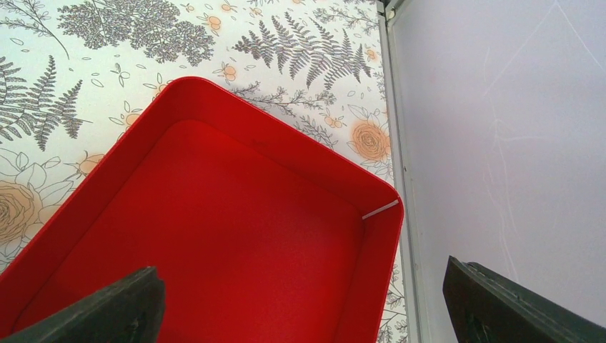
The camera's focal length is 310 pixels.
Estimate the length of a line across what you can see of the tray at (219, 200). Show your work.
Real size ≈ 20.2 cm
Edge pixels: (62, 206), (402, 216)
Size in pixels = √((402 - 62)² + (216 - 206)²) = 340 px
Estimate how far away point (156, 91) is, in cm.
25.0
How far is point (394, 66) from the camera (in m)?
0.40
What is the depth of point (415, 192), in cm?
33.2
